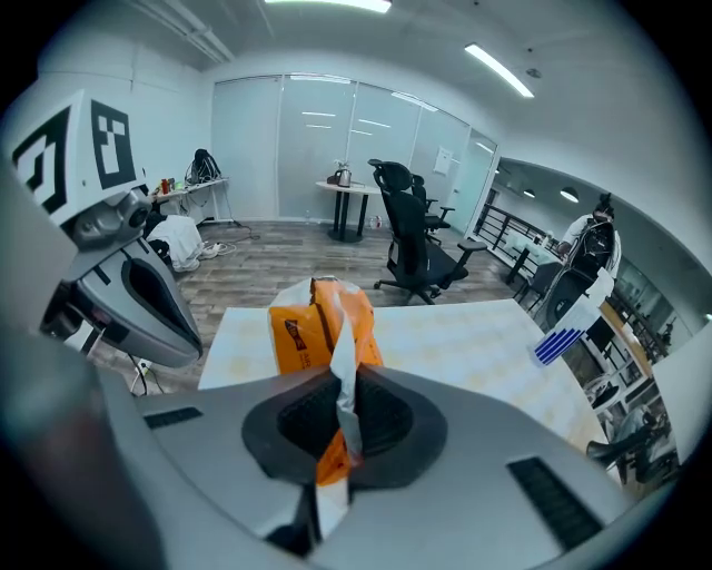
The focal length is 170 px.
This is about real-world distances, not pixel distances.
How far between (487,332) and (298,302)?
1.354 ft

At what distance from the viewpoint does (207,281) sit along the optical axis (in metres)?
1.316

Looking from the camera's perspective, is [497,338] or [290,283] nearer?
[497,338]

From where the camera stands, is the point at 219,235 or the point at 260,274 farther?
the point at 219,235

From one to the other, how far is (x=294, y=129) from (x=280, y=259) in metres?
2.024

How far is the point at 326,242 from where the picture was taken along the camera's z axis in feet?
7.542

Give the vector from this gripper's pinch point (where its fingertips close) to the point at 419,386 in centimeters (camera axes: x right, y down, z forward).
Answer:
(4.0, 0.0, -3.4)

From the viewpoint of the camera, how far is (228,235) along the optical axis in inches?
81.95

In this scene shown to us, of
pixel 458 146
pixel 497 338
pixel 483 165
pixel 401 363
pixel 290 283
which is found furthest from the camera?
pixel 483 165

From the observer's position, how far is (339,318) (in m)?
0.107

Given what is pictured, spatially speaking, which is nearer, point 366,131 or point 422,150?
point 366,131

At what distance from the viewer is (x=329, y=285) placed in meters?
0.119

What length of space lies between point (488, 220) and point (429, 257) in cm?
356.7

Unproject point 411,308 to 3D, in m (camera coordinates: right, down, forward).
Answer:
(0.124, 0.059, 0.347)

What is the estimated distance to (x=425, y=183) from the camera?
2779 millimetres

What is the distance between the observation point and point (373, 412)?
0.263ft

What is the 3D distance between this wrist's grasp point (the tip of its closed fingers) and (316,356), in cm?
2.2

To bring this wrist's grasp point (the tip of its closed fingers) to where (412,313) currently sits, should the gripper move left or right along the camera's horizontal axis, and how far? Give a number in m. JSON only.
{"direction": "right", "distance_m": 0.129}

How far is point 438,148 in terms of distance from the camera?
2.408 m

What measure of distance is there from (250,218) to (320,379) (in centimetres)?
326.4

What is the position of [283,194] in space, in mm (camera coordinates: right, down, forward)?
(-1156, -1435, 2476)

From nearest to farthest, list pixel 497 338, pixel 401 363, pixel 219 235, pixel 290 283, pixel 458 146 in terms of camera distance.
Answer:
pixel 401 363
pixel 497 338
pixel 290 283
pixel 219 235
pixel 458 146

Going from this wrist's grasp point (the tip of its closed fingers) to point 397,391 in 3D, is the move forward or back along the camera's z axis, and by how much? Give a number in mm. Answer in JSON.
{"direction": "back", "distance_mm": 36}

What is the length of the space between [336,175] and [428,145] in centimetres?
194.4

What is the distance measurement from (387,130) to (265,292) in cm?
294.6

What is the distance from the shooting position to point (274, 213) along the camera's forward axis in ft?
8.627

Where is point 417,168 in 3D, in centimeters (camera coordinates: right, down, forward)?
(116.1, -203.5, 259.9)
